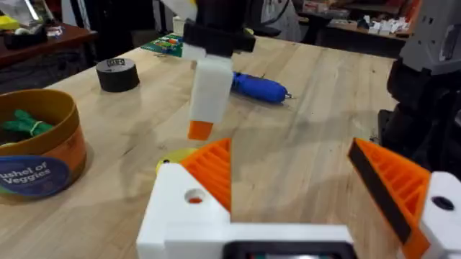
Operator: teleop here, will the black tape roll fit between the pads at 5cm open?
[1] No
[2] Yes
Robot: 1
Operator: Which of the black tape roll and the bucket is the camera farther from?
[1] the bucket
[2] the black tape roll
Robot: 2
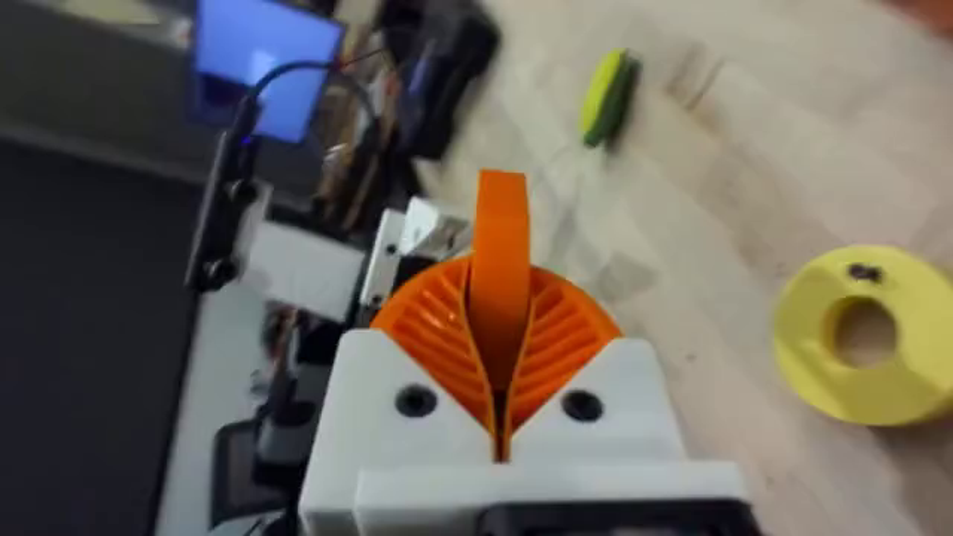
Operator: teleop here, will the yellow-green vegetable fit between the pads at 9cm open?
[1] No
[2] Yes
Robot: 2
